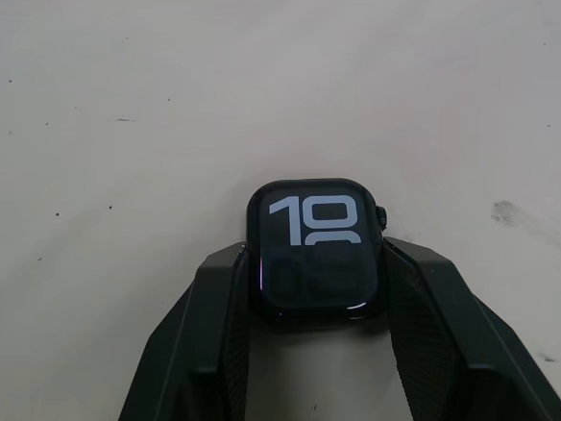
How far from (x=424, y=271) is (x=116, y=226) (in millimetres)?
81

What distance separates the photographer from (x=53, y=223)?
0.10 meters

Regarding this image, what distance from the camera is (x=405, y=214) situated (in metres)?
0.11

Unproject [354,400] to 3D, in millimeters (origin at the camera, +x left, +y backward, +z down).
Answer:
(-18, -89, 45)

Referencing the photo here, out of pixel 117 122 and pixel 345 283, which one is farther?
pixel 117 122

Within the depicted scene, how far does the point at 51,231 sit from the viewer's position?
10.3cm

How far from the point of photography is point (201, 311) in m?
0.07

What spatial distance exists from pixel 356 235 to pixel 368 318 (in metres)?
0.02

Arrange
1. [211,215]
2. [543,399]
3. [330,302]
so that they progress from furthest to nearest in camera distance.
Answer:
[211,215], [330,302], [543,399]

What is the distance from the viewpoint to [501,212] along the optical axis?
0.11m

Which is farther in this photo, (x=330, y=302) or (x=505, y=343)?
(x=330, y=302)

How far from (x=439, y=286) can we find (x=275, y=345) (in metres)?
0.05

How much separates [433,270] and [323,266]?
0.03 metres

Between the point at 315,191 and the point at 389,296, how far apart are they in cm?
3.2

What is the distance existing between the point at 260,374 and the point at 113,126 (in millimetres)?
89

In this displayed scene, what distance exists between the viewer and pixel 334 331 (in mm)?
99

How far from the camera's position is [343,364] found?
0.09m

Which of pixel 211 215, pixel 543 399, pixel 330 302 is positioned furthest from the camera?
pixel 211 215

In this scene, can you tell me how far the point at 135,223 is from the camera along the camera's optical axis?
0.11 m

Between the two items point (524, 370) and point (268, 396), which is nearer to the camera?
point (524, 370)

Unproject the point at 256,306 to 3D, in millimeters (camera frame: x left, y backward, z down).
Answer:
(6, -89, 23)

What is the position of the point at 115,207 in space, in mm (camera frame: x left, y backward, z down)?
(48, -108, -1)

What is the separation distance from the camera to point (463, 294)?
0.07 meters
